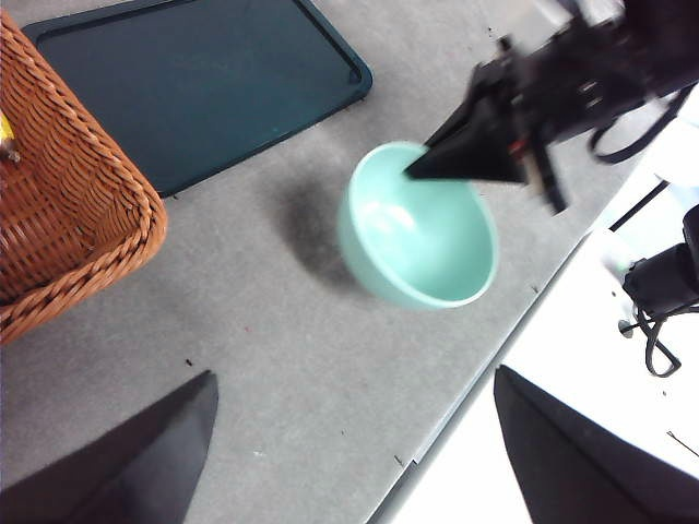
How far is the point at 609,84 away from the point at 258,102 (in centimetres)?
27.4

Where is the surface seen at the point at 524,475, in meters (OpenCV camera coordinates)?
(0.035, 0.044, 0.104)

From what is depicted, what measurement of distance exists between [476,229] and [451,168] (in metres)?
0.05

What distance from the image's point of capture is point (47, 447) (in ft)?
0.89

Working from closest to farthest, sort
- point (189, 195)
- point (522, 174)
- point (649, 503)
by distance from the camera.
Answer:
point (649, 503) < point (522, 174) < point (189, 195)

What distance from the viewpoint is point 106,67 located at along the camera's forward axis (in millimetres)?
380

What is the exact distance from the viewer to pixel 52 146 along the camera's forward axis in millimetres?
301

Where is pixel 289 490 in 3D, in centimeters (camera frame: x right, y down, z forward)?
(-4.3, 14.4, 31.3)

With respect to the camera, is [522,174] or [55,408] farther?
[522,174]

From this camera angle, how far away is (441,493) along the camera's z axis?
0.35 m

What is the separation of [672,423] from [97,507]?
1.781 ft

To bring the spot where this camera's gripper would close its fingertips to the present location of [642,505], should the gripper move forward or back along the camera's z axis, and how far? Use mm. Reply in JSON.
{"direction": "back", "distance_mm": 55}

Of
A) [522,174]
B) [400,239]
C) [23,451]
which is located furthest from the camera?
[400,239]

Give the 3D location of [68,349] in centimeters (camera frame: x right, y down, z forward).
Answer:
(-17.1, 5.2, 29.5)

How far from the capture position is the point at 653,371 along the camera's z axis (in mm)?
497

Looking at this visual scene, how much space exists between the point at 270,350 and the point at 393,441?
109 mm

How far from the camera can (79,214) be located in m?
0.31

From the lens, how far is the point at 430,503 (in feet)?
1.14

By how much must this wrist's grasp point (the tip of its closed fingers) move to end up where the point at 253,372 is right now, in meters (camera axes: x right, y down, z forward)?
(-0.071, 0.045, 0.211)

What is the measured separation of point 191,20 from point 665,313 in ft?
1.74

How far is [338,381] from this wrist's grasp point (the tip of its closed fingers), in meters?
0.24

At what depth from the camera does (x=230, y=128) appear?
1.328 feet

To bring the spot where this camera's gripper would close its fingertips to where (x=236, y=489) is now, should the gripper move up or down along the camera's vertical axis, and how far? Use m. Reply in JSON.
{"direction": "down", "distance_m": 0.108}

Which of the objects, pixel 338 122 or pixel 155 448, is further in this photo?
pixel 338 122

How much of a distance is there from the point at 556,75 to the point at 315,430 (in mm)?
270

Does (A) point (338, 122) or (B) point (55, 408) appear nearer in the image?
(B) point (55, 408)

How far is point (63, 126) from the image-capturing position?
29.2 cm
